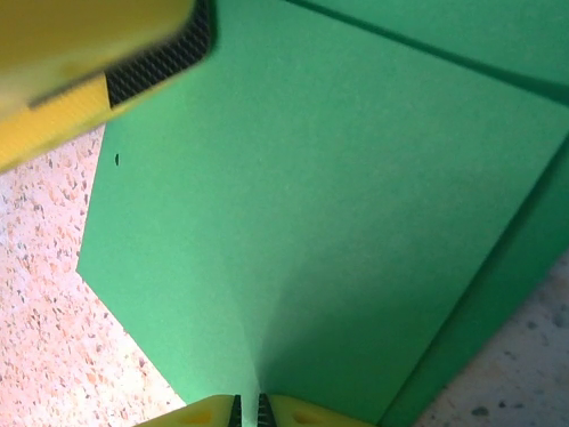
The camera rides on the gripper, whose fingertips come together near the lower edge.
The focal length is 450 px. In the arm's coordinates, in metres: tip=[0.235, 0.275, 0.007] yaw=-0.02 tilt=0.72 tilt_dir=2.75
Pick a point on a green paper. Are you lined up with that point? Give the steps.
Green paper: at (534, 24)
Spot straight below the gripper: (261, 411)
Offset right in the picture ≈ 0.043 m
Offset up in the picture ≈ 0.069 m
Picture right, in the arm's axes = (cos(yaw), sin(yaw)) = (cos(-0.02), sin(-0.02)) = (1.000, -0.020)
Picture up, in the arm's axes = (-sin(yaw), cos(yaw)) = (0.020, 1.000)
Move = offset right × picture right + offset up × picture up = 0.043 × (1.000, -0.020) + 0.069 × (0.020, 1.000) = (0.044, 0.068) m
Target = tip + move = (0.235, 0.275) + (0.044, 0.068) = (0.279, 0.343) m
Distance to move = √(0.044² + 0.068²) = 0.081 m
Lined up (within 0.02 m)? 0.081 ≥ 0.02, so no
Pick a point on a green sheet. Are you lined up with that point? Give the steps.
Green sheet: at (306, 201)
Spot straight below the gripper: (261, 411)
Offset right in the picture ≈ 0.011 m
Offset up in the picture ≈ 0.046 m
Picture right, in the arm's axes = (cos(yaw), sin(yaw)) = (cos(-0.02), sin(-0.02)) = (1.000, -0.020)
Picture up, in the arm's axes = (-sin(yaw), cos(yaw)) = (0.020, 1.000)
Move = offset right × picture right + offset up × picture up = 0.011 × (1.000, -0.020) + 0.046 × (0.020, 1.000) = (0.012, 0.046) m
Target = tip + move = (0.235, 0.275) + (0.012, 0.046) = (0.247, 0.321) m
Distance to move = √(0.012² + 0.046²) = 0.048 m
Lined up (within 0.02 m)? 0.048 ≥ 0.02, so no
